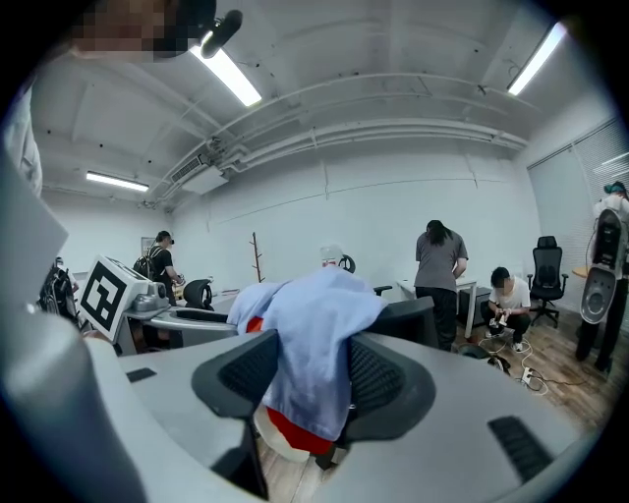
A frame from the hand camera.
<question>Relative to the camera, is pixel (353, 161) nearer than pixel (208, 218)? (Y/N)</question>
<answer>Y</answer>
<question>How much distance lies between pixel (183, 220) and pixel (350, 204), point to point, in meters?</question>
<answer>3.91</answer>
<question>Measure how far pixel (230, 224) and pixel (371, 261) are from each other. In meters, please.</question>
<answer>2.47</answer>
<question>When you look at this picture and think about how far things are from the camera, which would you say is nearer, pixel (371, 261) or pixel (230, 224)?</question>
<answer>pixel (371, 261)</answer>
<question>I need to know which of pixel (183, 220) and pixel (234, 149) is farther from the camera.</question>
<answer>pixel (183, 220)</answer>
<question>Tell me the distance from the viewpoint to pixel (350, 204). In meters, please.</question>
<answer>1.94</answer>
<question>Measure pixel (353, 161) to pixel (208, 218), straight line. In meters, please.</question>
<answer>2.92</answer>
